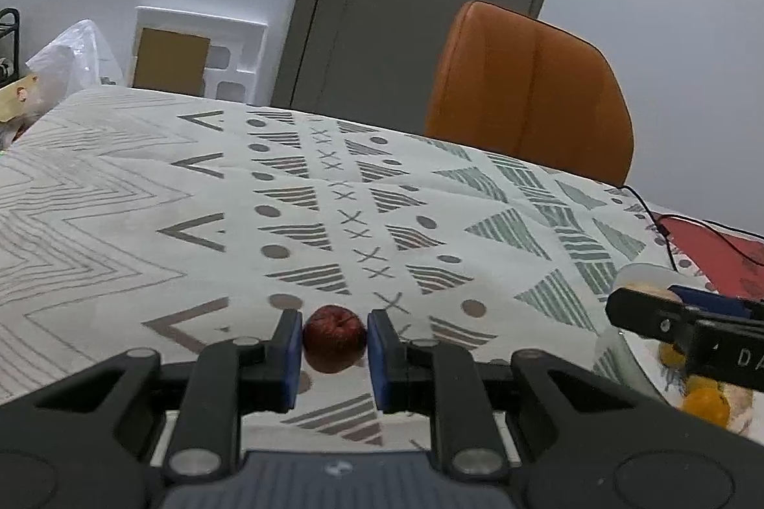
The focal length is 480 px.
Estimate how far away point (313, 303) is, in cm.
26.1
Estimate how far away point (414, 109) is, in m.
1.77
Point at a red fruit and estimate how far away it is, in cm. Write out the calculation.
Location: (333, 334)
Endpoints: (334, 305), (334, 373)
Apparent size = 373 − 305 = 68 px
Physical size ≈ 2.1 cm
Distance from the camera = focal length × physical size / apparent size = 480 × 2.1 / 68 = 14.8 cm
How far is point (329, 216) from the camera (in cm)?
34.7
